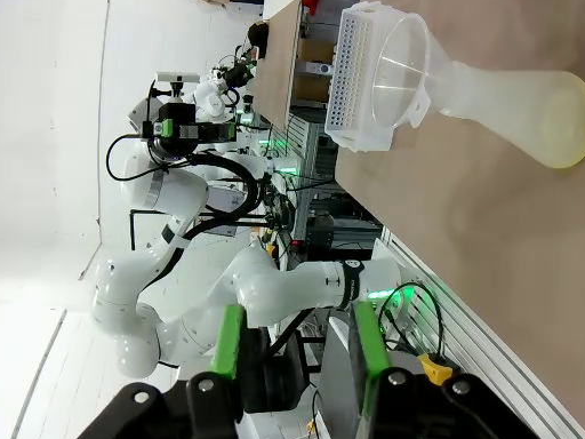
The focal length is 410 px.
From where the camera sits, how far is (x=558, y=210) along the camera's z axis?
0.387 metres

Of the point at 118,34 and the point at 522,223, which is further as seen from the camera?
the point at 118,34

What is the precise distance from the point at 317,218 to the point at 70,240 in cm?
363.4

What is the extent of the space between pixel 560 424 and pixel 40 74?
190.34 inches

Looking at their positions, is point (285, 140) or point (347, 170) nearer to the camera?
point (347, 170)

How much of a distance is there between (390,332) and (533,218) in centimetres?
60.3

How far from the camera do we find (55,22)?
3512 millimetres

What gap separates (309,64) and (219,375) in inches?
73.11

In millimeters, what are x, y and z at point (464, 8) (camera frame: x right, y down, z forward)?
(263, -319, 537)

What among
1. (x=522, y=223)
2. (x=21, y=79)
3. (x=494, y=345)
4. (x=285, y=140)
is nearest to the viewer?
(x=522, y=223)

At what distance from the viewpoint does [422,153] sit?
0.673 m

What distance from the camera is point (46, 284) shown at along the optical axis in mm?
3971

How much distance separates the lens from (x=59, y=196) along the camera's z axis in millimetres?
4318

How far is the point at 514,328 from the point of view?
17.26 inches

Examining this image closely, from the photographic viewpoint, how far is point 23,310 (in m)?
3.495

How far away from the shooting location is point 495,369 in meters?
0.635

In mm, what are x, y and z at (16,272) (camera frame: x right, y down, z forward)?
(-3129, 607, 3958)

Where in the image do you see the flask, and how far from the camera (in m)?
(518, 112), 0.321 m
